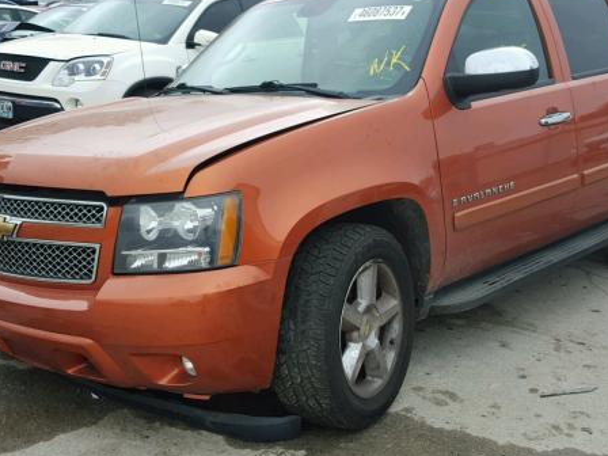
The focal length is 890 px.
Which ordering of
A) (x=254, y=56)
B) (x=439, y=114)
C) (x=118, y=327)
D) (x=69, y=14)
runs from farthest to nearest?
(x=69, y=14) → (x=254, y=56) → (x=439, y=114) → (x=118, y=327)

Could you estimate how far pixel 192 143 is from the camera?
10.5 ft

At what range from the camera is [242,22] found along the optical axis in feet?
16.2

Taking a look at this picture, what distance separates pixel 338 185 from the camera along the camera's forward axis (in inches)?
129

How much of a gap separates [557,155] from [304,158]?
1725 mm

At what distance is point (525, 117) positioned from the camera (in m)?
4.19

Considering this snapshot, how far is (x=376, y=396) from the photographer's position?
11.6 ft

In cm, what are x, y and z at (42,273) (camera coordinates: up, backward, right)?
(-16, -320, -92)

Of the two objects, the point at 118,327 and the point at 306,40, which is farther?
the point at 306,40

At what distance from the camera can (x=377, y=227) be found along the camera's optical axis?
11.7 ft

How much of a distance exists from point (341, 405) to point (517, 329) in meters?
1.73

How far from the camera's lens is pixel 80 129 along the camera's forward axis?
3.61 metres

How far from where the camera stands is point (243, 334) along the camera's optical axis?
304cm

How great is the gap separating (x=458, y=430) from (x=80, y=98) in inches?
238

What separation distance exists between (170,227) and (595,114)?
2643 mm

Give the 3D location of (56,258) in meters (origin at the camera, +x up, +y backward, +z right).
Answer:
(-0.11, -3.16, -0.86)

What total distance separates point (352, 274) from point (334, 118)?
2.00 feet

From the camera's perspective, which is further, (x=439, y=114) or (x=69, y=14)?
(x=69, y=14)

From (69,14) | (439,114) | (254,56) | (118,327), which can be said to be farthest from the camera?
(69,14)

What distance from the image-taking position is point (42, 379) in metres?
4.01

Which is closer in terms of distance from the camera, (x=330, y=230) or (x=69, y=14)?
(x=330, y=230)

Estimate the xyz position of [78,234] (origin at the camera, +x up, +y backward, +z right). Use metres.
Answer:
(-0.02, -3.10, -0.77)

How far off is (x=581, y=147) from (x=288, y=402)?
2214 mm
